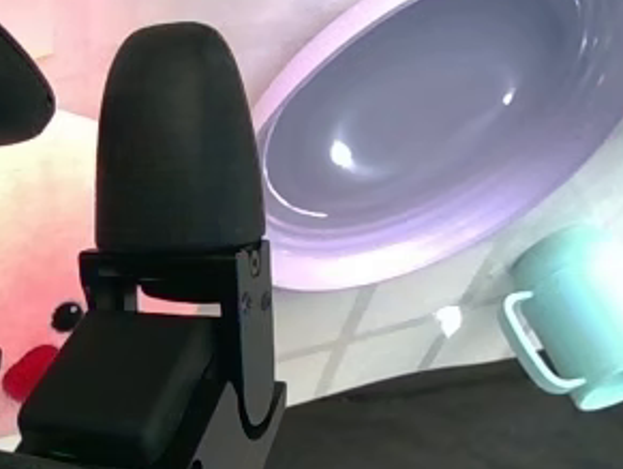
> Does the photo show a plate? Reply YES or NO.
YES
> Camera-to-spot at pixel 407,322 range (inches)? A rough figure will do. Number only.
23
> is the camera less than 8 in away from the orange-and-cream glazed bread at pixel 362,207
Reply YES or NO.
Orange-and-cream glazed bread not visible
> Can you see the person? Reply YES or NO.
NO
